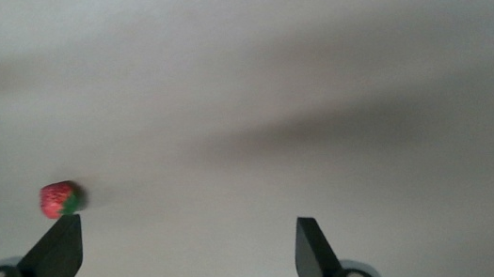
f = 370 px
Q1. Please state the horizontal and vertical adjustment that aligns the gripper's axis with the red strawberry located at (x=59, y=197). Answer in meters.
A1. Go 0.130 meters to the left and 0.056 meters down.

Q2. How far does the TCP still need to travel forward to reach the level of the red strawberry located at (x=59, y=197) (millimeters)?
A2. Roughly 161 millimeters ahead of the tips.

